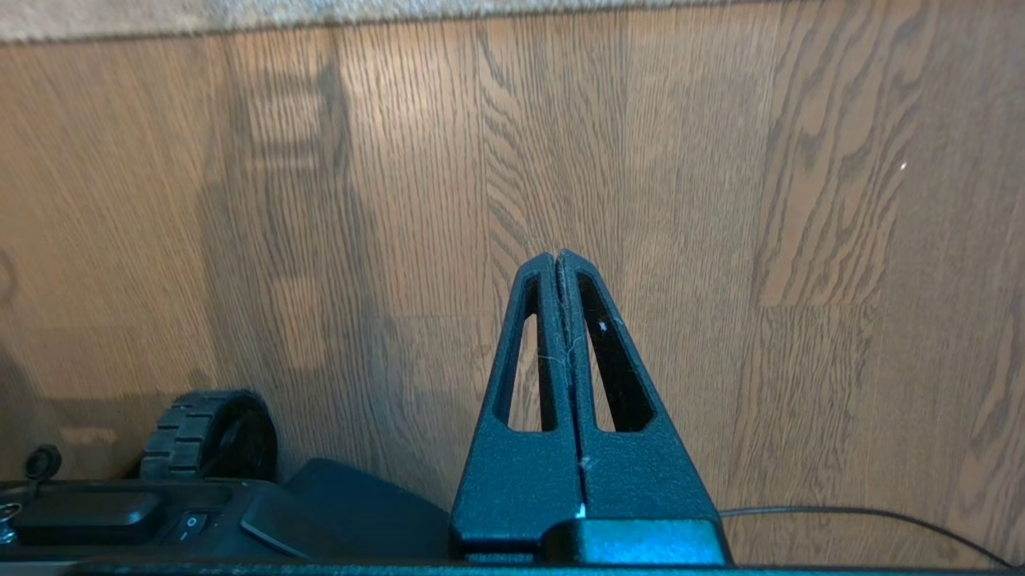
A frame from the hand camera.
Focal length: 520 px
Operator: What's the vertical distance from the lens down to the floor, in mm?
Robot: The camera is at 481 millimeters.
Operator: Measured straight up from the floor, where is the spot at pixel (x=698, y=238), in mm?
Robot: Its height is 0 millimeters.
